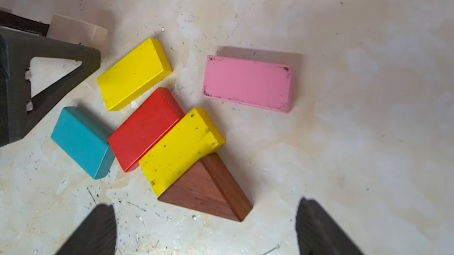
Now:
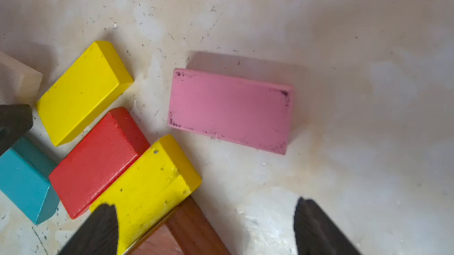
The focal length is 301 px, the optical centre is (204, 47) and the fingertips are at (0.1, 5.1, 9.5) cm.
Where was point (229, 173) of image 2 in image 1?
[246, 134]
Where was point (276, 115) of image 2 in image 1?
[280, 84]
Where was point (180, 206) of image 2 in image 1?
[209, 155]
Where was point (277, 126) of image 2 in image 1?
[281, 92]
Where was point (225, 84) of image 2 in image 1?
[244, 65]
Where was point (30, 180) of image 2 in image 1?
[92, 144]
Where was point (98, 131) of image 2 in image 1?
[147, 105]
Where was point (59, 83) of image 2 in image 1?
[118, 65]
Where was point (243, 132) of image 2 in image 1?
[257, 97]
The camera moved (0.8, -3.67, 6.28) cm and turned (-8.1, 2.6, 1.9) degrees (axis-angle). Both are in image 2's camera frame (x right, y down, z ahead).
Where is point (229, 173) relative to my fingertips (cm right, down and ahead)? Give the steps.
Match in image 1: (246, 134)
Lens distortion: small
Without the rotation = (246, 134) rotated by (8.1, -2.6, -1.9) degrees = (233, 88)
Disparity in y = 88 − 173 = -85 px
Pixels from centre = 88 − 47 = 41 px
Depth = (focal length × move down − pixels from centre × move ahead) / disparity = (301 × (-3.67) − 41 × 6.28) / (-85) = (-1104.67 − 257.48) / (-85) = -1362.15 / (-85) = 16.0 cm
Right of the camera ≈ 1.4 cm
Down from the camera ≈ 6.3 cm
From the fingertips = (right, down, depth) − fingertips = (1.4, 6.3, 16.0) − (0.1, 5.1, 9.5) = (1.3, 1.2, 6.5) cm
Between the fingers? no
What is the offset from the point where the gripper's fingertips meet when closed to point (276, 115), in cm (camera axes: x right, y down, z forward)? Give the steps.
Match in image 1: (280, 84)
Lens distortion: small
Without the rotation = (280, 84) rotated by (8.1, -2.6, -1.9) degrees = (266, 39)
Disparity in y = 39 − 115 = -76 px
Pixels from centre = 39 − 47 = -8 px
Depth = (focal length × move down − pixels from centre × move ahead) / disparity = (301 × (-3.67) − (-8) × 6.28) / (-76) = (-1104.67 − (-50.24)) / (-76) = -1054.43 / (-76) = 13.9 cm
Right of the camera ≈ 3.3 cm
Down from the camera ≈ 2.9 cm
From the fingertips = (right, down, depth) − fingertips = (3.3, 2.9, 13.9) − (0.1, 5.1, 9.5) = (3.2, -2.2, 4.4) cm
Between the fingers? no
